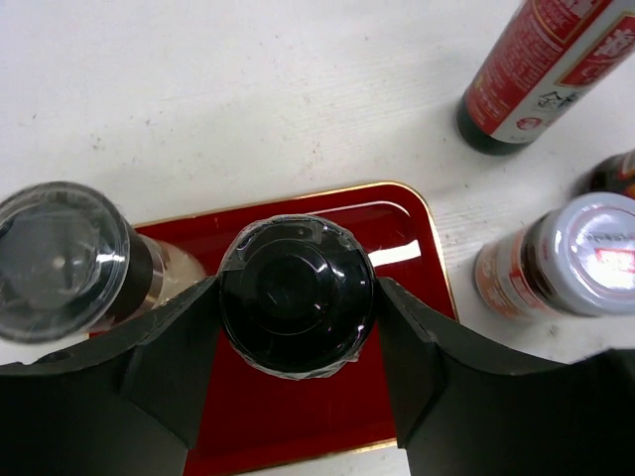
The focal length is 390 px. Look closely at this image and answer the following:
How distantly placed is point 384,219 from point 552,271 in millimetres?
119

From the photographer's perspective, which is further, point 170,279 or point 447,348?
point 170,279

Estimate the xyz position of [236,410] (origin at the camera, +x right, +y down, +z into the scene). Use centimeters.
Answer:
(-4.9, 11.0, 25.4)

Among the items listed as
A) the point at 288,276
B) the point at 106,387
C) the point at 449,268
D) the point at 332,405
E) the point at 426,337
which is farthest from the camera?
the point at 449,268

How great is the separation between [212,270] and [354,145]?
143mm

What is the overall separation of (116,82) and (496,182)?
31.4 cm

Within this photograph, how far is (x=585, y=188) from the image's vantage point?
293 millimetres

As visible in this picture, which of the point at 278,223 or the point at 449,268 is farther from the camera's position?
the point at 449,268

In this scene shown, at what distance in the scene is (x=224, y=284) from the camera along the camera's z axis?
0.444 feet

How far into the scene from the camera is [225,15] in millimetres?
330

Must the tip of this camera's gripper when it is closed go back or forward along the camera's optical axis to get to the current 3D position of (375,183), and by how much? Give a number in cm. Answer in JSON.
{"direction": "forward", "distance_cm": 12.2}

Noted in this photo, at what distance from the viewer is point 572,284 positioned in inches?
7.14

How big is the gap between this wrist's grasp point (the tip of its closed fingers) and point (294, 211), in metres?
0.13

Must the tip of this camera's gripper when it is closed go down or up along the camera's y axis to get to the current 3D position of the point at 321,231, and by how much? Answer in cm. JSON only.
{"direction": "up", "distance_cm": 2.1}

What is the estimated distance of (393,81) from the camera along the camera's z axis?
0.32 m

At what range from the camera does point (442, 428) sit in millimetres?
76

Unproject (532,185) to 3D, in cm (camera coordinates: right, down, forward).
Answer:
(17.0, -4.4, 29.4)

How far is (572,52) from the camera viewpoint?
191 mm

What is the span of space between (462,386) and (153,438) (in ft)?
0.22

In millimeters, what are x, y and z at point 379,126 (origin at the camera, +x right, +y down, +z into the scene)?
(55, -93, 305)

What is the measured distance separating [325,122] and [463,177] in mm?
115

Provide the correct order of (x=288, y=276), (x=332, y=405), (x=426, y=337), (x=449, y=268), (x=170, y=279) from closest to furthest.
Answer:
1. (x=426, y=337)
2. (x=288, y=276)
3. (x=170, y=279)
4. (x=332, y=405)
5. (x=449, y=268)

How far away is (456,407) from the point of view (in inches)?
2.68

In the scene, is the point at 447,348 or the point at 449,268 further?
the point at 449,268

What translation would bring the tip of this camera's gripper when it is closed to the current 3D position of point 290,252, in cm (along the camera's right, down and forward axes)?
(-0.2, -1.4, -2.0)

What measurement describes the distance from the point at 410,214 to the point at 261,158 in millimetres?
120

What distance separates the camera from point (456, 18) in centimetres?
33.0
